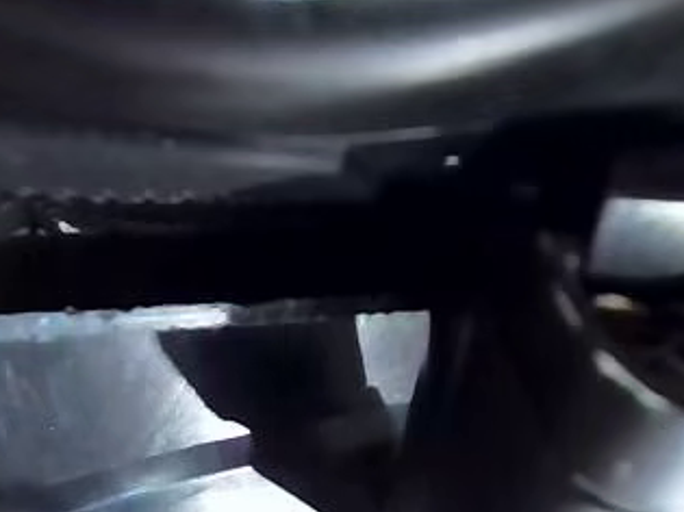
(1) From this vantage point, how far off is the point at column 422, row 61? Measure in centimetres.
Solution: In this image, the depth of the point at column 422, row 61 is roughly 5.3 centimetres.
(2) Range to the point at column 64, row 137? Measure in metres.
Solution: Measured from the camera, the point at column 64, row 137 is 0.058 metres away.
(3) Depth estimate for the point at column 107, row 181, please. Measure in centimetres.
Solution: Measured from the camera, the point at column 107, row 181 is 6.3 centimetres away.
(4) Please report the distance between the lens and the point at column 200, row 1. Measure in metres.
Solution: The point at column 200, row 1 lies at roughly 0.051 metres from the camera.
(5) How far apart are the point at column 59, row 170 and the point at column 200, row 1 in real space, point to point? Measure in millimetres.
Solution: A straight line from the point at column 59, row 170 to the point at column 200, row 1 would be 21 millimetres long.
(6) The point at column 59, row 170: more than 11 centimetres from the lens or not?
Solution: no
